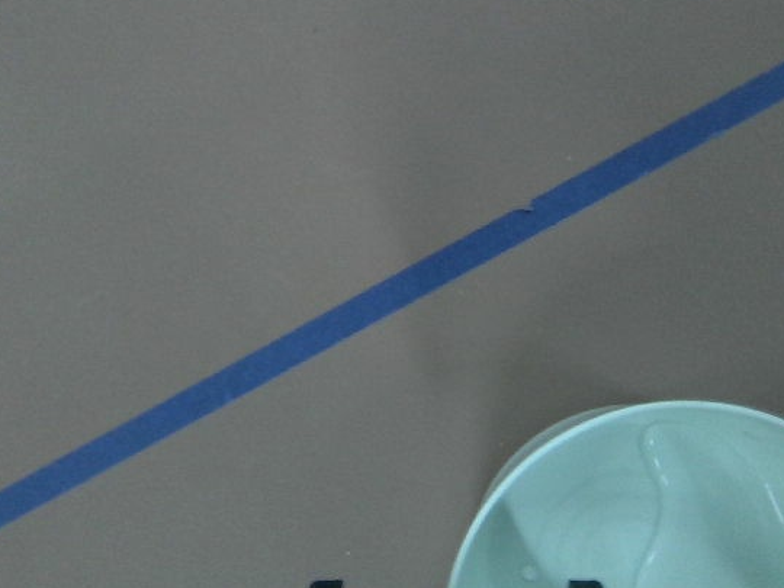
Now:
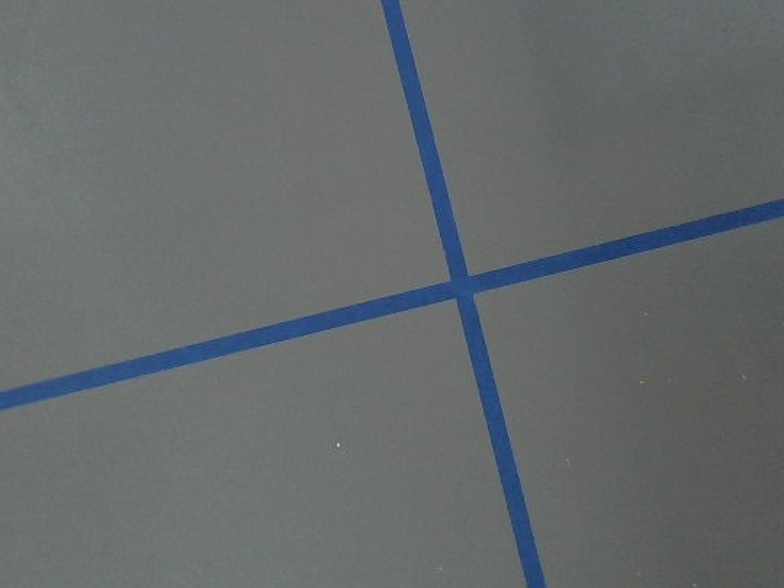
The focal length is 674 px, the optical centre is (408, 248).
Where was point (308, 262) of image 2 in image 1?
out of view
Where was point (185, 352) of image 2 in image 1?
out of view
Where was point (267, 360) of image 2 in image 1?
out of view
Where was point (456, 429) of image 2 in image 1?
out of view
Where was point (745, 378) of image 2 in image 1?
out of view
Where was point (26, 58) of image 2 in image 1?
out of view
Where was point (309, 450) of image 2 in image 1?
out of view
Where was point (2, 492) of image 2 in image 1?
out of view
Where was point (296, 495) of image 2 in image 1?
out of view
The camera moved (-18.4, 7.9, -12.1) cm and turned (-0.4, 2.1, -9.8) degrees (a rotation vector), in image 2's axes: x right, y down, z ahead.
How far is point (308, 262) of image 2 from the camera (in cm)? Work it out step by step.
Match in image 1: out of view, so can't triangulate
Depth ≈ 37.7 cm
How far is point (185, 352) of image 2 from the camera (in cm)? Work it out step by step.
Match in image 1: out of view, so can't triangulate
Depth ≈ 37.3 cm
